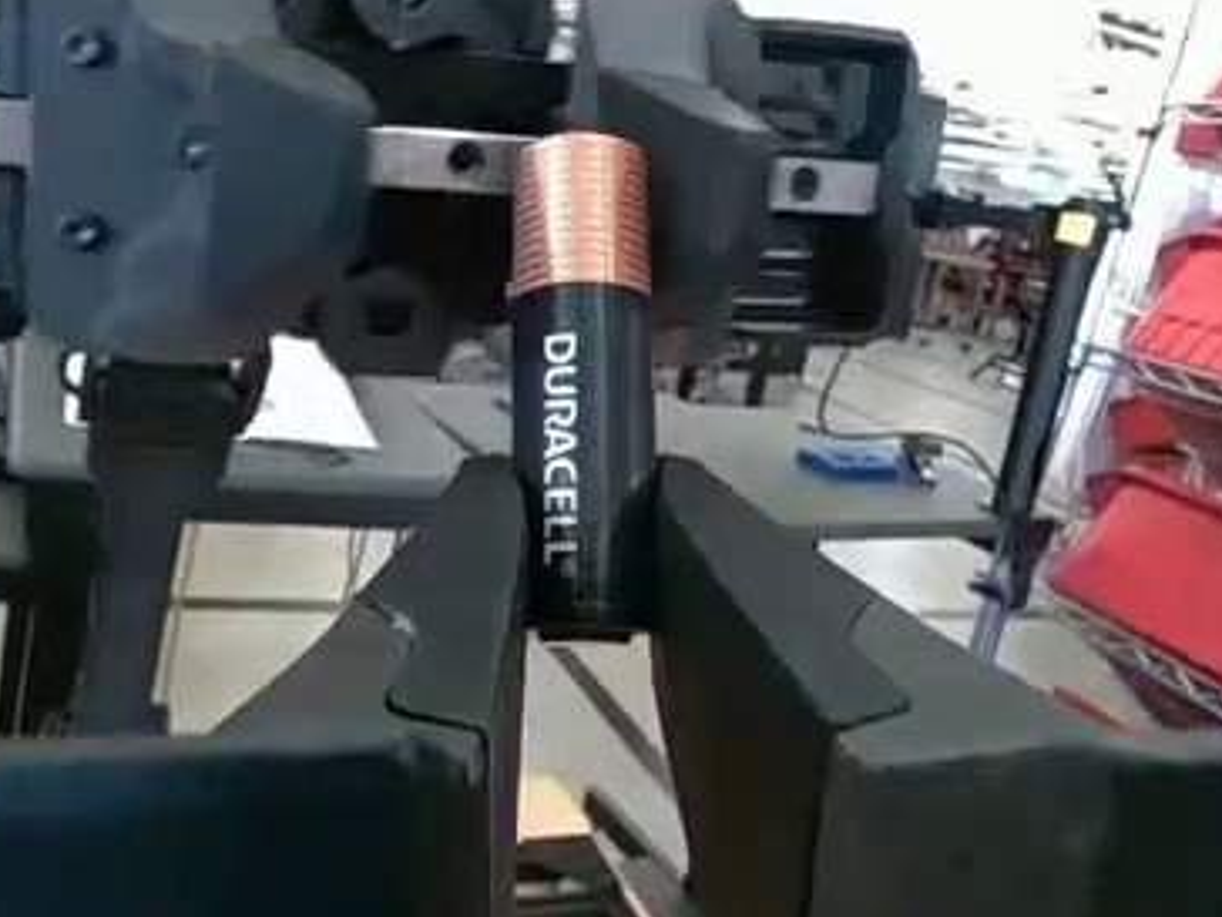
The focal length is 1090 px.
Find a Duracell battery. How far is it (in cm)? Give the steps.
Location: (582, 367)
Edge pixels: (574, 132), (588, 636)
Apparent span = sqrt((588 - 574)^2 + (636 - 132)^2) = 504 px
Actual span: about 4.8 cm
Depth = focal length * actual span / apparent span = 1090 * 4.8 / 504 = 10.4 cm
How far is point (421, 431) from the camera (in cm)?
118.8
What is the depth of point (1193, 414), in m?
1.37
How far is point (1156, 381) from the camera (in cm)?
136.2
